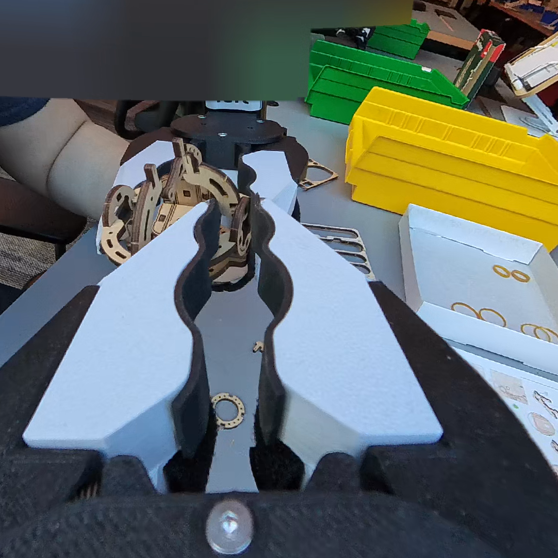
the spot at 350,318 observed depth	0.09 m
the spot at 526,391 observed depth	0.40 m
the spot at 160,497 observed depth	0.06 m
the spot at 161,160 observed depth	0.21 m
